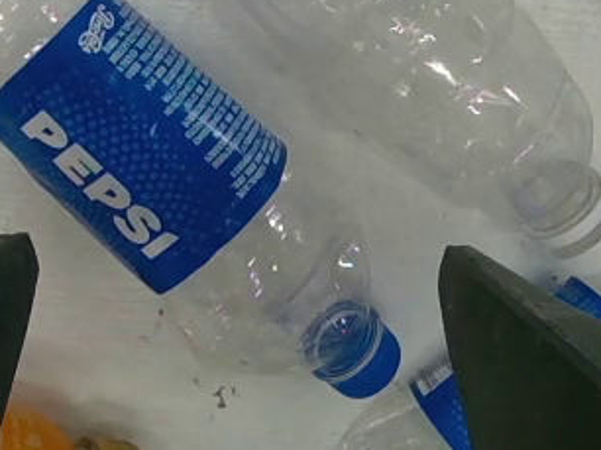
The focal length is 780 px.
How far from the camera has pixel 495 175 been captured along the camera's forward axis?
0.915 ft

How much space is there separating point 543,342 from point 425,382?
8.39 inches

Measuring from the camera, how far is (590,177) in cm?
27.0

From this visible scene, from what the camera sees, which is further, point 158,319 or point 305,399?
point 305,399

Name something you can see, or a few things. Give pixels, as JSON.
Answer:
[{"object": "clear Pepsi-labelled bottle", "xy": [136, 136]}]

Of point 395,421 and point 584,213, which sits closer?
point 584,213

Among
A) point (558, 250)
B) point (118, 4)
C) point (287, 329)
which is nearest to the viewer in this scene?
point (118, 4)

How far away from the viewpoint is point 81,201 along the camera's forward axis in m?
0.22

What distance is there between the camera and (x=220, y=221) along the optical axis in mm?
224

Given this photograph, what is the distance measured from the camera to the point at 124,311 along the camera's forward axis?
0.915ft

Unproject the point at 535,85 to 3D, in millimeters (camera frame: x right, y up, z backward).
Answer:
(82, 49, -272)

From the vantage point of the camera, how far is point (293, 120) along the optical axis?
0.905ft

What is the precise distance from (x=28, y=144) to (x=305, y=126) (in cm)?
10.3

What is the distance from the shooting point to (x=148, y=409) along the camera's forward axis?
0.29 m

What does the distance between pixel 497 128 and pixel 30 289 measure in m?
0.18

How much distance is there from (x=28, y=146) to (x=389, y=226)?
14.1cm

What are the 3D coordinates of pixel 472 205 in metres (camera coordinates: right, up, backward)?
(0.064, 0.008, -0.295)

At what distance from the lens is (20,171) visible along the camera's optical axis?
0.26 metres
